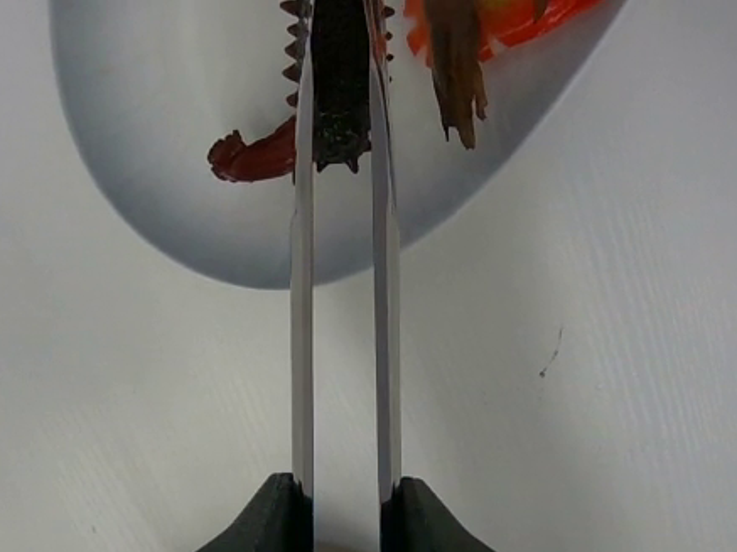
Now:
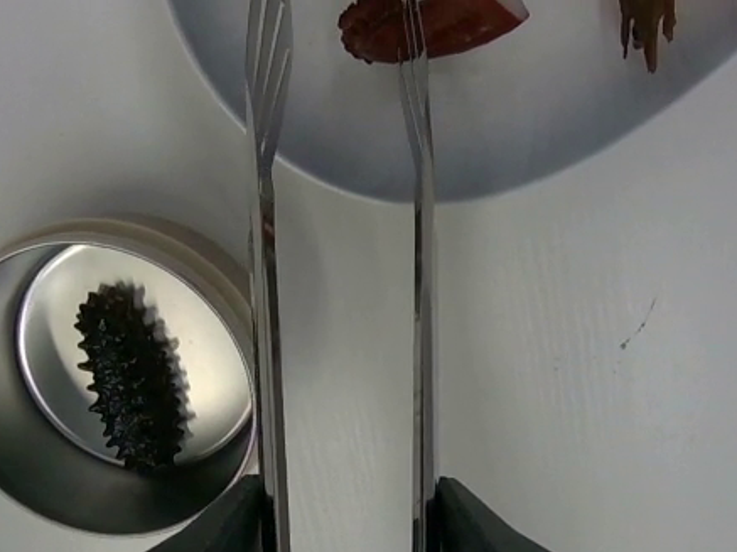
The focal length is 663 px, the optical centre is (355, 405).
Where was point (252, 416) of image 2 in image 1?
moved
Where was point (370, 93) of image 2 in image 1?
[263, 202]
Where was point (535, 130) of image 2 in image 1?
[398, 209]
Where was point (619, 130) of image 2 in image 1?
[461, 198]
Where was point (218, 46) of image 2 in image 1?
[132, 195]
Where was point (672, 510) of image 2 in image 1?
[631, 521]
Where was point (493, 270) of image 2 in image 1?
[406, 325]
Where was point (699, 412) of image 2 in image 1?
[633, 426]
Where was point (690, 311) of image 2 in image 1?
[598, 334]
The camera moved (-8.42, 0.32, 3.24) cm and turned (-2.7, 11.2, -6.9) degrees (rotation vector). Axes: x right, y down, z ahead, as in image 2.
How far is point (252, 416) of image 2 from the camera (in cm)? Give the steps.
Match in image 1: it moved, so can't triangulate
Depth ≈ 27.7 cm
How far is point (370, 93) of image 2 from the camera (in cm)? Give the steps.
Match in image 1: (263, 202)
Lens distortion: small
Without the rotation = (263, 202) rotated by (2.7, -11.2, 6.9) degrees = (152, 139)
Shift in x = 152 - 370 = -218 px
Pixels from centre = 152 - 355 = -203 px
Depth = (focal length × move right - pixels from centre × move ahead) / shift = (663 × (-8.42) - (-203) × 3.24) / (-218) = (-5582.46 - (-657.72)) / (-218) = -4924.74 / (-218) = 22.6 cm
